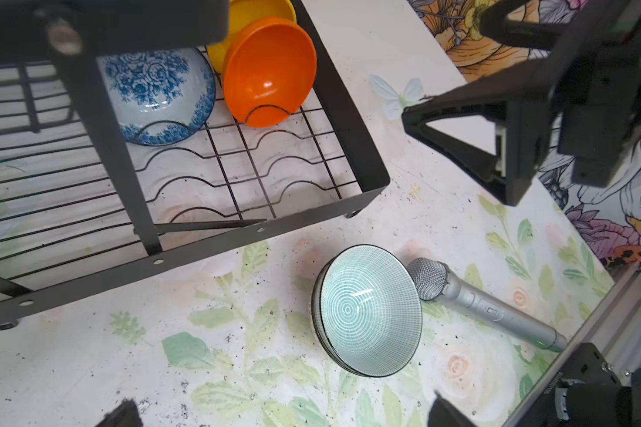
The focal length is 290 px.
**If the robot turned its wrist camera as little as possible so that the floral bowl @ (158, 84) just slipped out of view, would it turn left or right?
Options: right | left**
right

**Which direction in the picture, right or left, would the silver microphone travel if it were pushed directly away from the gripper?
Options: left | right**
right

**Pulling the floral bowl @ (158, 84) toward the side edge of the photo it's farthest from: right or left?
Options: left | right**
right

